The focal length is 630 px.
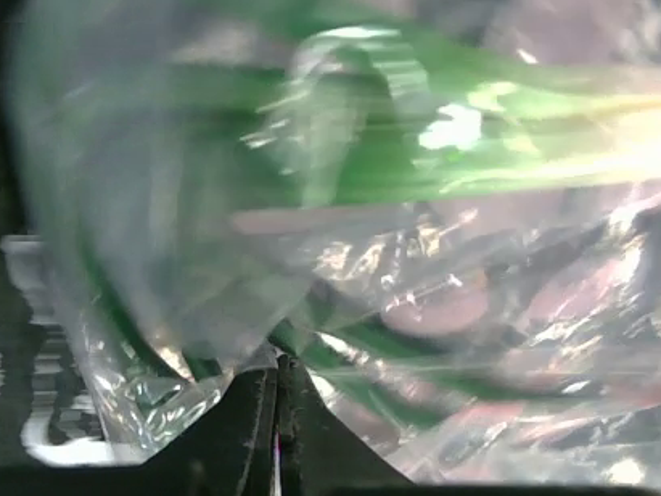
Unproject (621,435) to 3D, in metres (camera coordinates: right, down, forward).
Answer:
(0.092, 0.060, 0.201)

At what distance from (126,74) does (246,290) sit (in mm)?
50

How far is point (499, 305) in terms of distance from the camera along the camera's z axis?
0.537 ft

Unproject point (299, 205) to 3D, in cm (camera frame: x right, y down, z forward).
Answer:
(-0.6, -0.8, 12.6)

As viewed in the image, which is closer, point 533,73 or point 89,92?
point 89,92

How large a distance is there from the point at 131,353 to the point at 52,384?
0.019 meters

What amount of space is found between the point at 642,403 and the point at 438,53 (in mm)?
139

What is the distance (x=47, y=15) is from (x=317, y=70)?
4.5 centimetres

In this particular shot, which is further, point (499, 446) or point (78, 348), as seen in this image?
point (499, 446)

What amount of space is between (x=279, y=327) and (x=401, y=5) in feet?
0.228

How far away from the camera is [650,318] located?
18.8cm

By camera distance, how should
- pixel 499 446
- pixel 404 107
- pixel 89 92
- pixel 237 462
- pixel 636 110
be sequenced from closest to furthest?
pixel 237 462 < pixel 89 92 < pixel 404 107 < pixel 636 110 < pixel 499 446

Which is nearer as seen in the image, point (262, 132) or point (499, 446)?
point (262, 132)

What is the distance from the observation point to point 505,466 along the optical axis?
19.5cm

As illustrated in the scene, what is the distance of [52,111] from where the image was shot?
0.100 metres

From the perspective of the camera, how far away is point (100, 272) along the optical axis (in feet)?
0.387

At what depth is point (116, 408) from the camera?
138 millimetres

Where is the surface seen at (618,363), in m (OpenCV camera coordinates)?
(0.086, 0.035, 0.192)

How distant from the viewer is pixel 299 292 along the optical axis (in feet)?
0.449

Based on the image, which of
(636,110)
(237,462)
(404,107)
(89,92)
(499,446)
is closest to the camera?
(237,462)

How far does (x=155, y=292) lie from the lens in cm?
12.4

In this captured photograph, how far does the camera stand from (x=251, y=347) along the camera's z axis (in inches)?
5.41
